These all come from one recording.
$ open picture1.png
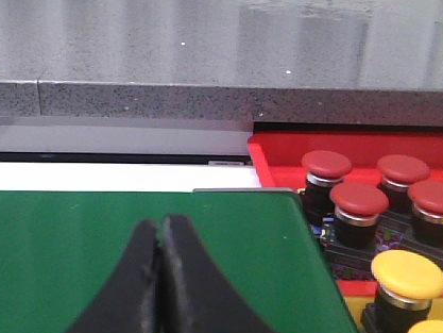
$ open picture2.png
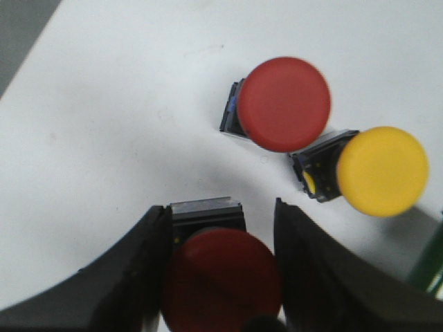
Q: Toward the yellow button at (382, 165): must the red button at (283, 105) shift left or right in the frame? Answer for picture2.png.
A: right
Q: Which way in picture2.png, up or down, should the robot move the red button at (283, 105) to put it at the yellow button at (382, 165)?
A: down
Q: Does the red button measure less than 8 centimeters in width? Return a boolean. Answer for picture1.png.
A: true
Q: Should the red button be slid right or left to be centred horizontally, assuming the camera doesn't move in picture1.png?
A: left
